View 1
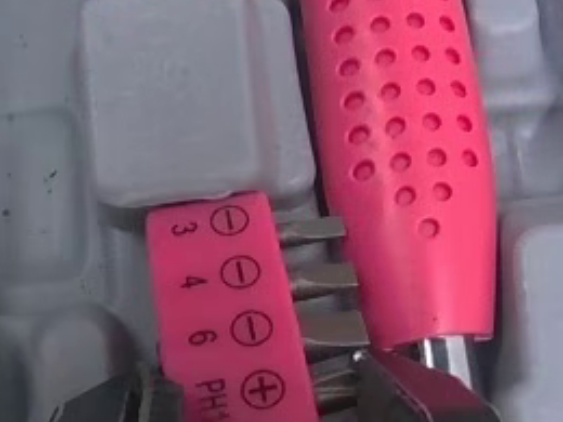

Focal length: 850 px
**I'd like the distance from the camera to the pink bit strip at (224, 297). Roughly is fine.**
approximately 0.10 m

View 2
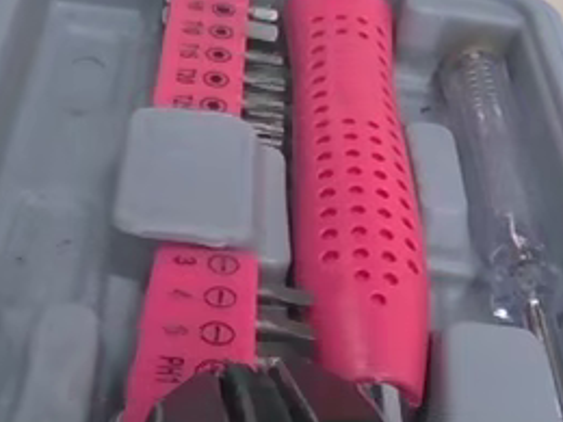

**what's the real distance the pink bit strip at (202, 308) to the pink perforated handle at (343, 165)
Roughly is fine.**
approximately 0.04 m

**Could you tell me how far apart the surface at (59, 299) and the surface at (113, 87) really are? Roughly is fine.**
approximately 0.06 m

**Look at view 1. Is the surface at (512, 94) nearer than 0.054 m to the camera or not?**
nope

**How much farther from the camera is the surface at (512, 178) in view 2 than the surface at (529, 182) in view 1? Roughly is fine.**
0.05 m

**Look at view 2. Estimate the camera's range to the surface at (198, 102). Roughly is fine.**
approximately 0.16 m

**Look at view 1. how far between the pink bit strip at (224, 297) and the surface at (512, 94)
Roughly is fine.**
approximately 0.05 m

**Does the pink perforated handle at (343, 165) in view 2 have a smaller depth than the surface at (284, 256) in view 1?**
nope

